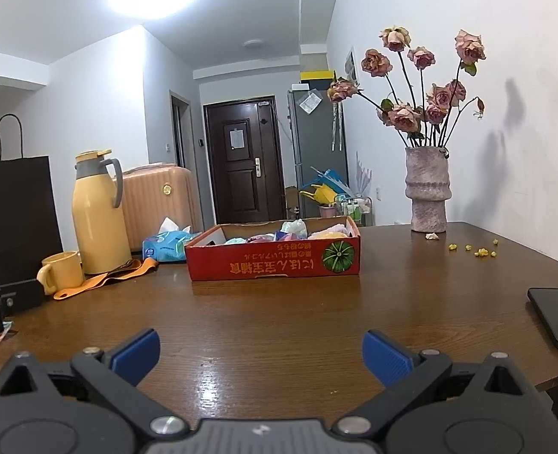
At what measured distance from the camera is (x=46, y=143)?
2909mm

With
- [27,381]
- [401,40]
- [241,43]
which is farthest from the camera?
[241,43]

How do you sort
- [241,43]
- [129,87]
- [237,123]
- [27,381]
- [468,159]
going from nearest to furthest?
1. [27,381]
2. [468,159]
3. [129,87]
4. [241,43]
5. [237,123]

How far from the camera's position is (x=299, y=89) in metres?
3.249

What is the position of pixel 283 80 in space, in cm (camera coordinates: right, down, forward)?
(9.2, -240.6, 483.5)

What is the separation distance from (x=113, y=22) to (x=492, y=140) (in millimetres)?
3386

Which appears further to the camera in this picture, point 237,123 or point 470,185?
point 237,123

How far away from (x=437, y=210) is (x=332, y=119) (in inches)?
107.21

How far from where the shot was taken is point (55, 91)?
2.806 meters

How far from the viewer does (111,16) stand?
2.304 meters

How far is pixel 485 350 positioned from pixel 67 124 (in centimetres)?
390.0

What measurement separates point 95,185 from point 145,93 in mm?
2712

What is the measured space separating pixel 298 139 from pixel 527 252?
2980 millimetres

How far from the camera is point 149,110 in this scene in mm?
2993

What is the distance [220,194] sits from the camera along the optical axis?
5233 mm

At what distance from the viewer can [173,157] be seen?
3688 mm

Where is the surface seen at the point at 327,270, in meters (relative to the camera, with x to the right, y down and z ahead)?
(0.088, 0.077, 0.567)

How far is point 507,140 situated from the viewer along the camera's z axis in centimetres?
67.1

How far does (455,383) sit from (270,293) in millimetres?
453

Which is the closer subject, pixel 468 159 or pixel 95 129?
pixel 468 159

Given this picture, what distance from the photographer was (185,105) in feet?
13.873

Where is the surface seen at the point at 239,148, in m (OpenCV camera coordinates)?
(-0.633, -1.290, 5.090)

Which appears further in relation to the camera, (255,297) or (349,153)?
(349,153)
